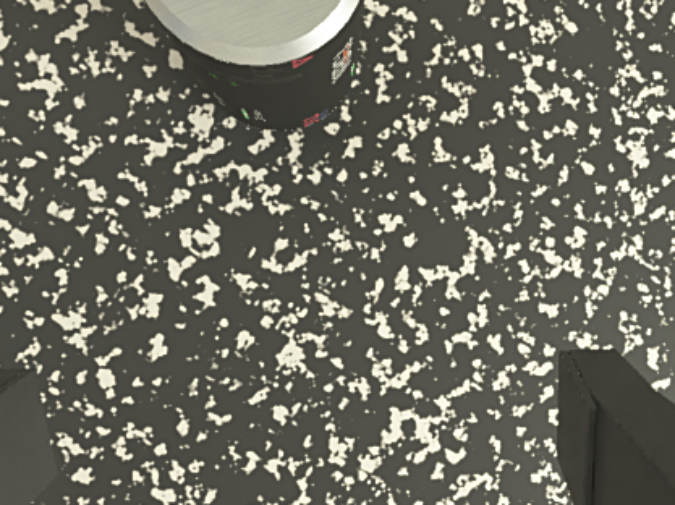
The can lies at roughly twenty-three centimetres from the camera.
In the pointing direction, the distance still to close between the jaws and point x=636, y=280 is twenty-two centimetres.
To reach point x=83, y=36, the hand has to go left.
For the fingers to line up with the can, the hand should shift three centimetres to the left.
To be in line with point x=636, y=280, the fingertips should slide thirteen centimetres to the right.
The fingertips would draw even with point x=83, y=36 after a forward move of twenty-two centimetres.
